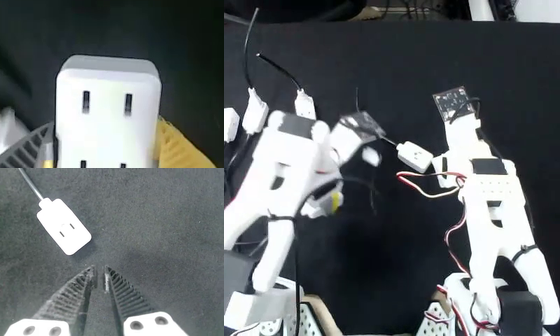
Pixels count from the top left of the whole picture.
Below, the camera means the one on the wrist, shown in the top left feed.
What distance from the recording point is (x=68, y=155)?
121 millimetres

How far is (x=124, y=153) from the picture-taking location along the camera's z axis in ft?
0.397

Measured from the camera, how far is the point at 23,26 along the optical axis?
0.165 m

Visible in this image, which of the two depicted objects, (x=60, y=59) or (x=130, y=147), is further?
(x=60, y=59)

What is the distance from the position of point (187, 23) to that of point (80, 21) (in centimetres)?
5.0

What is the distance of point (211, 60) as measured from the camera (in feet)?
0.596

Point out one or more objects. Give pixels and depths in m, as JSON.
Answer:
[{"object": "white double outlet", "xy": [106, 91], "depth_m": 0.114}]

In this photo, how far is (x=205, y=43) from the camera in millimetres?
177

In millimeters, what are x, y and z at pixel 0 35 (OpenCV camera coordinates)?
(-52, -23, 166)

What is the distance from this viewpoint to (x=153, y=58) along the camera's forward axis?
179mm

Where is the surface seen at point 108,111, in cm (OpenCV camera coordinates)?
(-0.1, 0.9, 11.6)

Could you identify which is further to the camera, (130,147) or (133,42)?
(133,42)

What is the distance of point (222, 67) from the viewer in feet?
0.605

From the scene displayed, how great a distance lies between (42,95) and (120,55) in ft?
0.147

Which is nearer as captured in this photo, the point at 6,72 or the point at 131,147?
the point at 131,147

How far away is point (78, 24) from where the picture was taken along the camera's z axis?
167 mm

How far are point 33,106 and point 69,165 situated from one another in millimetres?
71

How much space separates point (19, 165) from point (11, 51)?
81 millimetres
